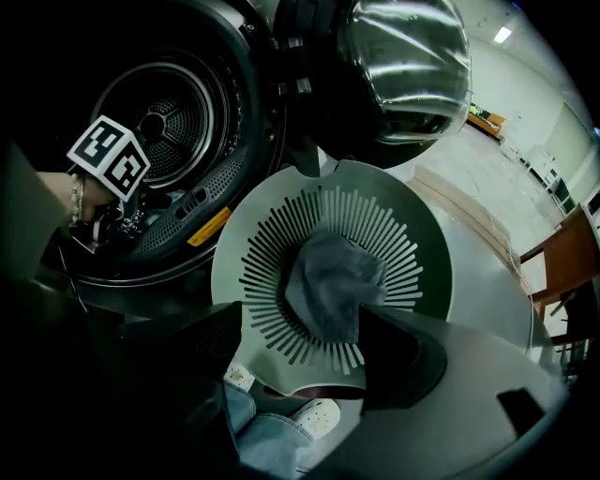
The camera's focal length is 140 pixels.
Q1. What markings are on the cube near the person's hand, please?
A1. Black-and-white square marker patterns

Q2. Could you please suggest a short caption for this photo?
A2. Doing laundry with a gripper

Q3. Calculate the distance from the spot at [401, 148] to the grey cloth at [328, 280].
A3. 348 mm

Q4. I'm wondering how far the spot at [322, 235] is from the spot at [319, 347].
A4. 266 mm

Q5. Under 210 mm from the camera, the grey cloth at [328, 280]? Reply YES or NO.
A5. NO

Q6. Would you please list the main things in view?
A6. An open front-loading machine, a round slotted basket with a cloth in it, a hand, a cube with black-and-white markers, a pair of shoes and some wooden furniture are in view.

